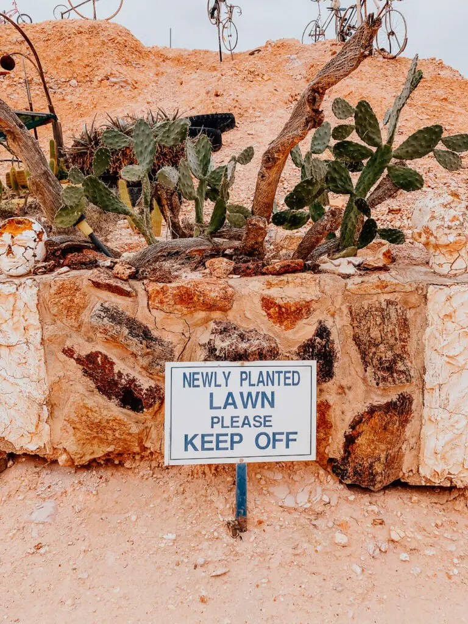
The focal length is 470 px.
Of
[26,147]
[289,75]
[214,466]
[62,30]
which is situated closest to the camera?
[214,466]

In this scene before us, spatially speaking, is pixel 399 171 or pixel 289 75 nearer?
pixel 399 171

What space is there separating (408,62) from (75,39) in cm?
925

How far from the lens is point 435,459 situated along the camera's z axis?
1.73 m

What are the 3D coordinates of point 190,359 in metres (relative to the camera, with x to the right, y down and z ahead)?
(-0.17, 0.19, 1.80)

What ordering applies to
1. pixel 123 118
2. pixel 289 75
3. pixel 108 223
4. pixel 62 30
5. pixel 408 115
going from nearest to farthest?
pixel 108 223 < pixel 123 118 < pixel 408 115 < pixel 289 75 < pixel 62 30

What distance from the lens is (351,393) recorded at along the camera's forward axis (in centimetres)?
179

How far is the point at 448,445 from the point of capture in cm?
172

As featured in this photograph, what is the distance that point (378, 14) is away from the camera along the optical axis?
67.2 inches

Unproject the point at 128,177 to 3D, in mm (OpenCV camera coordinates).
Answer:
(-467, -593, 2055)

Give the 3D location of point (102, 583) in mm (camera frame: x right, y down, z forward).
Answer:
(-412, 847, 1452)

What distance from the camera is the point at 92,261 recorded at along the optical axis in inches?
80.0

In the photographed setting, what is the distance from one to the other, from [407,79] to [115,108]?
32.3 ft

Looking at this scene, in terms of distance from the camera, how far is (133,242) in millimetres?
3244

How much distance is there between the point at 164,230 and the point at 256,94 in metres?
6.14

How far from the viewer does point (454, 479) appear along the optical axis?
5.70ft

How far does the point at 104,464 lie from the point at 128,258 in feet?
3.04

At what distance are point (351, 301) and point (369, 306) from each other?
0.23 feet

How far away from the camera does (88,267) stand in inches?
79.0

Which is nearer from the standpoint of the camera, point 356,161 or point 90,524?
point 90,524

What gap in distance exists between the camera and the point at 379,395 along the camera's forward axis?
70.1 inches

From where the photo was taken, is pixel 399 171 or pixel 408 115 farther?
pixel 408 115

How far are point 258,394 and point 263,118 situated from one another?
7118mm
